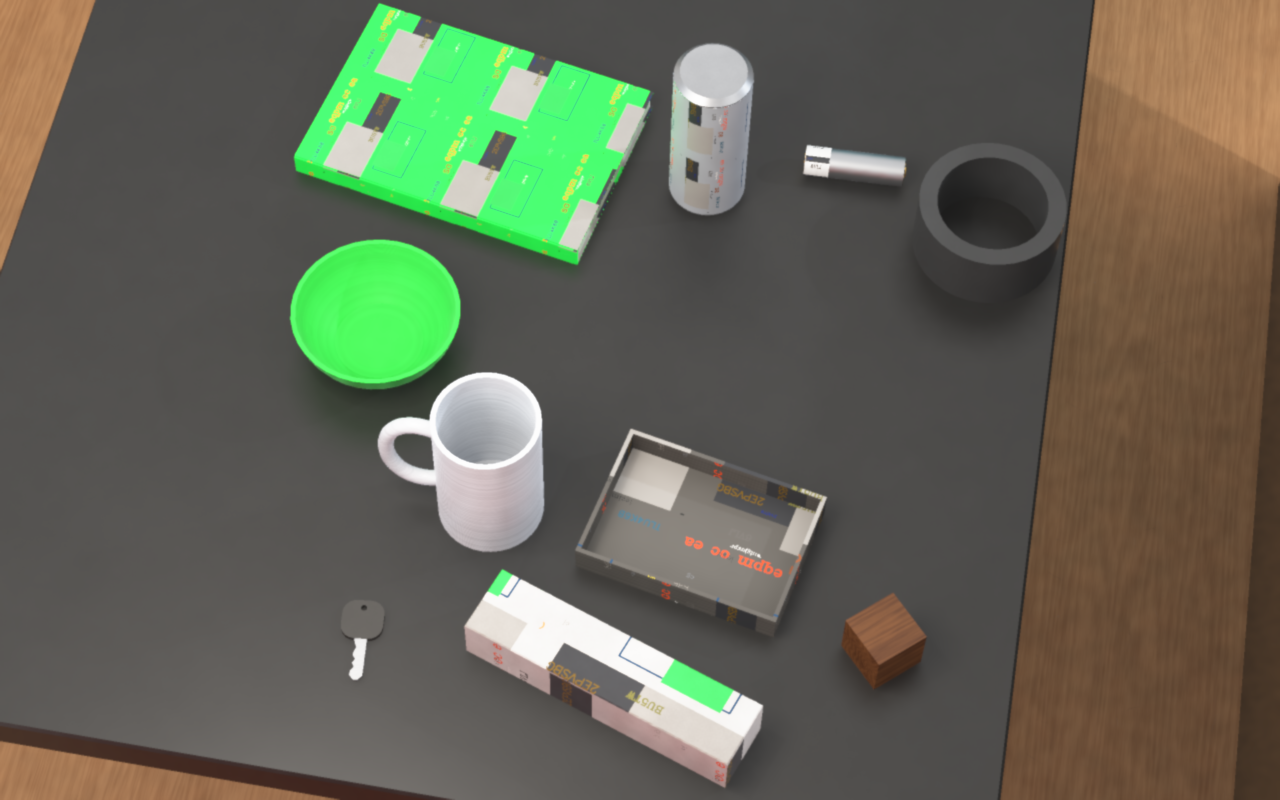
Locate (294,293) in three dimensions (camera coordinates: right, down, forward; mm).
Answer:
(-230, -71, 1865)

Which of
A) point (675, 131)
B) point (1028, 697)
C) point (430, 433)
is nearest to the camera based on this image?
point (430, 433)

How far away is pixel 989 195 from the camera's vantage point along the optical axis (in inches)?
77.23

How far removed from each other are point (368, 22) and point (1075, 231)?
1.025 meters

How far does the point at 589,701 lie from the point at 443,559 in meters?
0.147

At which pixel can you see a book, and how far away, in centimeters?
(475, 133), 196.4 centimeters

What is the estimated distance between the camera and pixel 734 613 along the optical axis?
5.843ft

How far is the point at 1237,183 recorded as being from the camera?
286.3 cm

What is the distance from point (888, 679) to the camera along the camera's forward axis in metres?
1.772

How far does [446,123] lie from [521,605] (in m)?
0.392

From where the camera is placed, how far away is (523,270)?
1.927 m

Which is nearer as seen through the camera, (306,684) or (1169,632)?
(306,684)

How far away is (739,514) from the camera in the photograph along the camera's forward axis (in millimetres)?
1830

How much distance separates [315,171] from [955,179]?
0.446 m

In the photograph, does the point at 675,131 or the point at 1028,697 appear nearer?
the point at 675,131

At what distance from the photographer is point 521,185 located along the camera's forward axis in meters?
1.942

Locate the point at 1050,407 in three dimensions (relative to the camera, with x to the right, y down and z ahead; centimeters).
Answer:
(40.0, 0.7, 272.4)

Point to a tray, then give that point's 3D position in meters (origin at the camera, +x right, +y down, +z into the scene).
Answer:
[701,532], at (0.040, 0.086, 1.822)

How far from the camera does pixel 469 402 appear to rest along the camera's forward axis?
5.831ft
